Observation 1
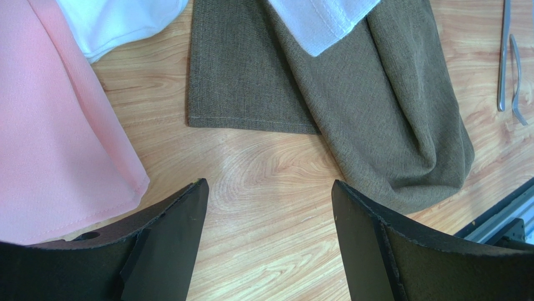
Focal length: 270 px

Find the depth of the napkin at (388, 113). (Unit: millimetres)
Along the camera's viewing axis, the napkin at (388, 113) is 314 millimetres out.

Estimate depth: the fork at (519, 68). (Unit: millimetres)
Relative to the camera, the fork at (519, 68) sits at a depth of 487 millimetres.

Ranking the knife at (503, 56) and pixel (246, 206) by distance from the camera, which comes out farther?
Checking the knife at (503, 56) against pixel (246, 206), the farther from the camera turns out to be the knife at (503, 56).

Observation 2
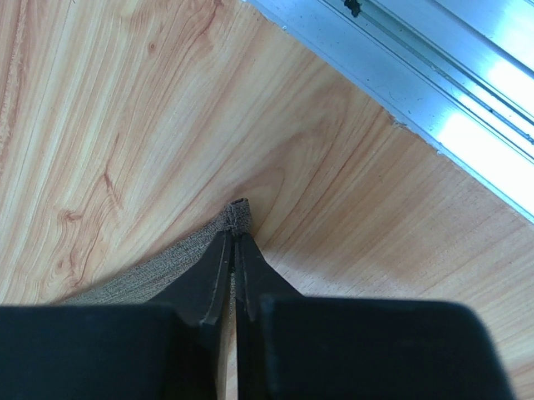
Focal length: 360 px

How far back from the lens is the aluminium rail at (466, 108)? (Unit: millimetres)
From the lens, the aluminium rail at (466, 108) is about 112 millimetres away.

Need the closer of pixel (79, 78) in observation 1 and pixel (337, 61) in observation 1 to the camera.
Looking at pixel (79, 78) in observation 1 and pixel (337, 61) in observation 1, the camera sits closer to pixel (79, 78) in observation 1.

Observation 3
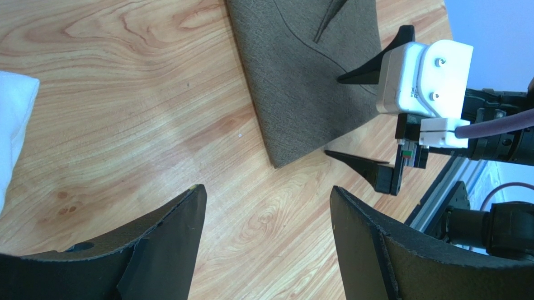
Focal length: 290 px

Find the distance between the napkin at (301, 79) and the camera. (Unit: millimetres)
The napkin at (301, 79) appears at a camera distance of 320 millimetres.

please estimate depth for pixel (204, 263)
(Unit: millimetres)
The camera sees pixel (204, 263) at a depth of 250 millimetres.

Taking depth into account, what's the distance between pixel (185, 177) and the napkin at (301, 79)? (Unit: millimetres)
The real-world distance between pixel (185, 177) and the napkin at (301, 79) is approximately 164 millimetres.

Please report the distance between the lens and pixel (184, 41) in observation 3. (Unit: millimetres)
The scene depth at pixel (184, 41) in observation 3 is 248 millimetres.

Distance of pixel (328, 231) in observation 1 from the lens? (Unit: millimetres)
Pixel (328, 231) in observation 1 sits 271 millimetres from the camera.

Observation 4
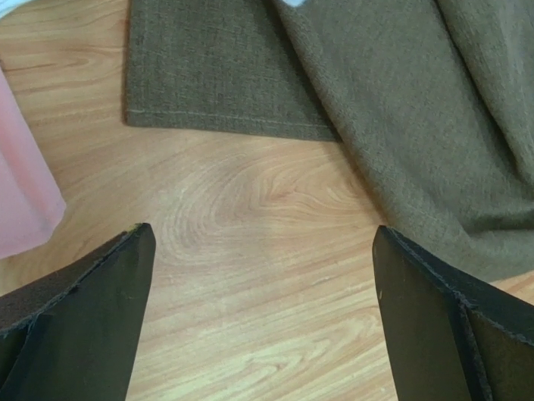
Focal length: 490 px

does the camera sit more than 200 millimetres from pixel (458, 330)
No.

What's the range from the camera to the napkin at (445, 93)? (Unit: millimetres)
The napkin at (445, 93) lies at roughly 332 millimetres from the camera.

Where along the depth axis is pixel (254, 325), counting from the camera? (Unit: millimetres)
The scene depth at pixel (254, 325) is 266 millimetres.

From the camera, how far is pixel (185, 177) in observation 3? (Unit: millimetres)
Seen from the camera, pixel (185, 177) in observation 3 lies at a depth of 243 millimetres.

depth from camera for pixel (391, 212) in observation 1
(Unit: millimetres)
The z-distance from the camera to pixel (391, 212) in observation 1 is 99 millimetres.

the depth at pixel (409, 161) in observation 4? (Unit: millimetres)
The estimated depth of pixel (409, 161) in observation 4 from the camera is 315 millimetres.

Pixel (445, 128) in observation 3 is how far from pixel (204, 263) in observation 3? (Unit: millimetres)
The Euclidean distance from pixel (204, 263) in observation 3 to pixel (445, 128) in observation 3 measures 214 millimetres.

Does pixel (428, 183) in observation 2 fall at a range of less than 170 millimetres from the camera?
Yes.

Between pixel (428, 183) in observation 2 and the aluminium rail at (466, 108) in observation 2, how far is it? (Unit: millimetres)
The straight-line distance between the aluminium rail at (466, 108) in observation 2 and pixel (428, 183) in observation 2 is 25 millimetres.

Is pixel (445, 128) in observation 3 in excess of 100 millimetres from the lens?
Yes.

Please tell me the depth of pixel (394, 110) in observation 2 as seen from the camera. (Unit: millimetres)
The camera sees pixel (394, 110) in observation 2 at a depth of 119 millimetres.

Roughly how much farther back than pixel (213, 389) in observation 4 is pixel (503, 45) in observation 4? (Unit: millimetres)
The camera's distance to pixel (503, 45) in observation 4 is greater than its distance to pixel (213, 389) in observation 4 by 73 millimetres.

